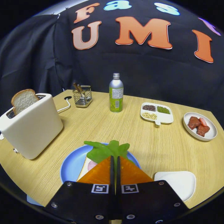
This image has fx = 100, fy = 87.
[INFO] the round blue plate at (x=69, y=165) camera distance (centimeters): 21.2
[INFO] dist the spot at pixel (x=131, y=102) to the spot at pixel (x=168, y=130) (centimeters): 28.5
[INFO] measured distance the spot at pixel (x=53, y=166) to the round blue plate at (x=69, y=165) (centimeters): 6.5
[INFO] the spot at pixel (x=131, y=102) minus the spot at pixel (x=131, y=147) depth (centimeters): 27.9
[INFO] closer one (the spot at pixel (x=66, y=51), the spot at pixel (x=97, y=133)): spot at pixel (x=97, y=133)
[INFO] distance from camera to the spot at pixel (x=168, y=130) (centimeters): 36.4
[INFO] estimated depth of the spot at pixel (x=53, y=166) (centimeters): 21.7
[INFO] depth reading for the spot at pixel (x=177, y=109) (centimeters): 51.0
